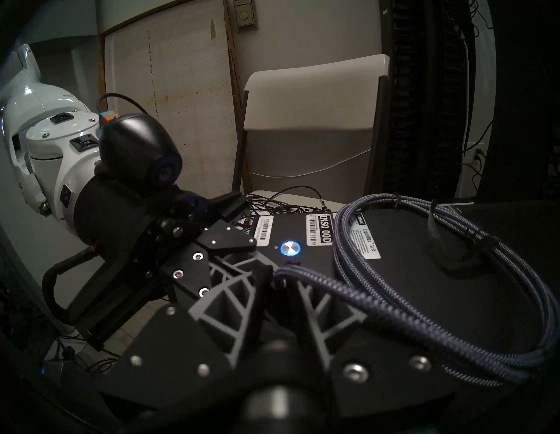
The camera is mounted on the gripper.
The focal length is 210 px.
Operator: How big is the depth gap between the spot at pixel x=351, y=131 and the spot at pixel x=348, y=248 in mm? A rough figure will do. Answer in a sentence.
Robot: The range offset of the spot at pixel x=351, y=131 beyond the spot at pixel x=348, y=248 is 455 mm.
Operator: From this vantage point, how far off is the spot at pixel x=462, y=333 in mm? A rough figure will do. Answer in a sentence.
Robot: From the viewpoint of this photo, the spot at pixel x=462, y=333 is 102 mm away.
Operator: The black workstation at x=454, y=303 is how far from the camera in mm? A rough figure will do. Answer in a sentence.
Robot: The black workstation at x=454, y=303 appears at a camera distance of 119 mm.
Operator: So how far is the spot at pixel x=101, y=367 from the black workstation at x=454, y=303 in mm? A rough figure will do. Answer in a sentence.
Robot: A string stretched from the spot at pixel x=101, y=367 to the black workstation at x=454, y=303 would measure 1055 mm.
